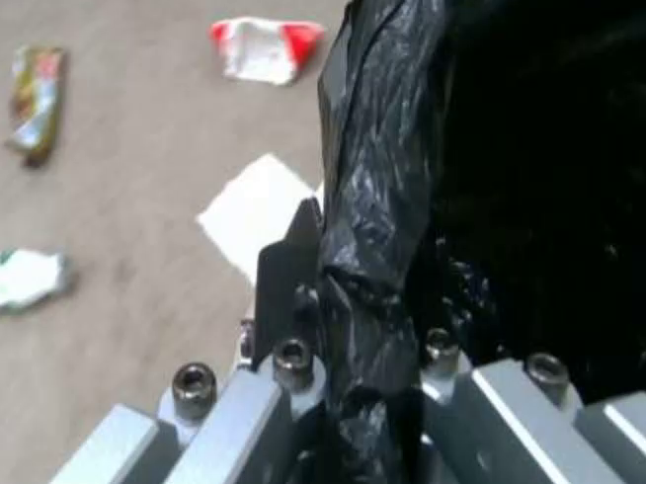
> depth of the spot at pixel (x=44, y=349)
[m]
Looks like 0.493 m.
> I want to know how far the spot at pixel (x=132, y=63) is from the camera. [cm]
Around 70.2 cm.
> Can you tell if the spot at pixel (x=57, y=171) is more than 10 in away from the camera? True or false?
True
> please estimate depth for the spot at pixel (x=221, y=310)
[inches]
Roughly 20.1 in from the viewpoint.
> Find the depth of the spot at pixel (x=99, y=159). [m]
Depth: 0.615 m.
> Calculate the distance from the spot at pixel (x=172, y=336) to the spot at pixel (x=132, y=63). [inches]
They're about 14.5 in apart.
